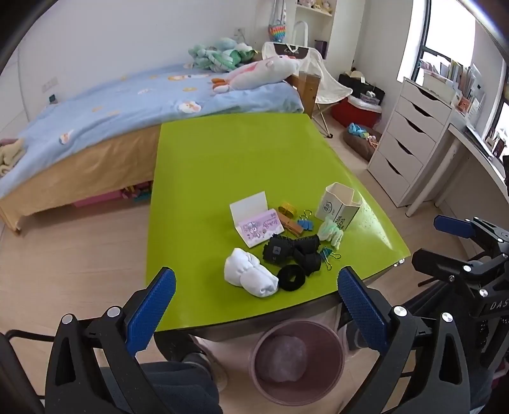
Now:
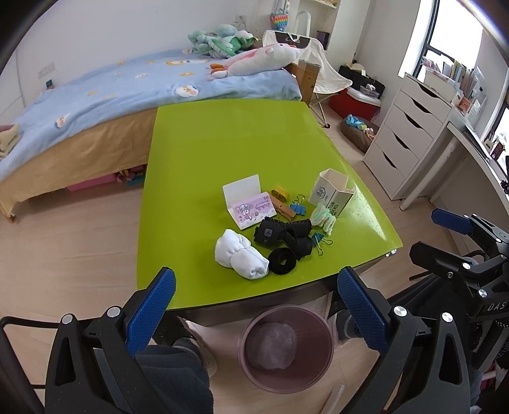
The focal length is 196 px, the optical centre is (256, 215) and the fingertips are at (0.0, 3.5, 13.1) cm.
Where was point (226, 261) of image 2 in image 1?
[236, 280]
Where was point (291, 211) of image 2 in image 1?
[299, 227]
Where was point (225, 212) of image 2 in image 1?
[233, 230]
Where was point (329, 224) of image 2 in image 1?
[337, 238]
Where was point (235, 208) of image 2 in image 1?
[243, 226]
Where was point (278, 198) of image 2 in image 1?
[285, 214]
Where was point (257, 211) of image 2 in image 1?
[265, 229]
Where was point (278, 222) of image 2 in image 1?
[286, 239]
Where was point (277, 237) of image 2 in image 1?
[286, 254]
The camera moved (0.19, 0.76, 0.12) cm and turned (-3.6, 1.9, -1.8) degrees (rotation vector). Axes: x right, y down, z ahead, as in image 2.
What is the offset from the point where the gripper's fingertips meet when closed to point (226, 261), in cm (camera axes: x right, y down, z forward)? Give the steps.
In image 1: (236, 280)
Lens distortion: small
Corrected for the turn = (236, 280) rotated by (3.6, -1.9, 1.8) degrees = (228, 266)
Disparity in y = 266 - 261 = 5 px, too small to triangulate
Depth by eye ≈ 23.6 cm
Right of the camera ≈ -3.7 cm
Down from the camera ≈ 5.7 cm
From the fingertips = (right, down, depth) - fingertips = (-3.7, 5.7, 23.6) - (0.0, 3.5, 13.1) = (-3.7, 2.2, 10.5) cm
Between the fingers? no
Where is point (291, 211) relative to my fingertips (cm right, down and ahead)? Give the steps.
In image 1: (299, 227)
Lens distortion: small
Corrected for the turn = (299, 227) rotated by (3.6, -1.9, 1.8) degrees = (292, 216)
Disparity in y = 216 - 211 = 5 px, too small to triangulate
Depth by eye ≈ 30.5 cm
Right of the camera = (x - centre x) * depth / focal length = (291 - 256) * 30.5 / 196 = 5.4 cm
Down from the camera = (y - centre y) * depth / focal length = (211 - 215) * 30.5 / 196 = -0.6 cm
From the fingertips = (right, down, depth) - fingertips = (5.4, -0.6, 30.5) - (0.0, 3.5, 13.1) = (5.4, -4.1, 17.4) cm
Between the fingers? no
